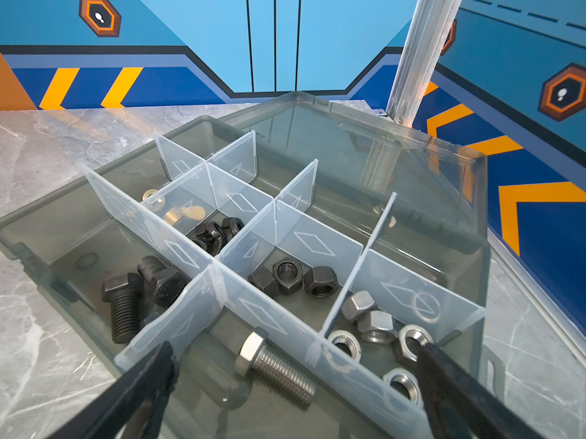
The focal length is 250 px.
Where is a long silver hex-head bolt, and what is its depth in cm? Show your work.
Pixel: (284, 375)
Edge pixels: (241, 347), (316, 388)
Size in the image = √((316 - 241)² + (388 - 347)²) = 85 px
Actual size ≈ 4.9 cm
Distance from the camera = focal length × actual size / size in the image = 250 × 4.9 / 85 = 14.4 cm
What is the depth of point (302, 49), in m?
0.39
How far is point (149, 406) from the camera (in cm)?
8.2
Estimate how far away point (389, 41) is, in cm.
40.2
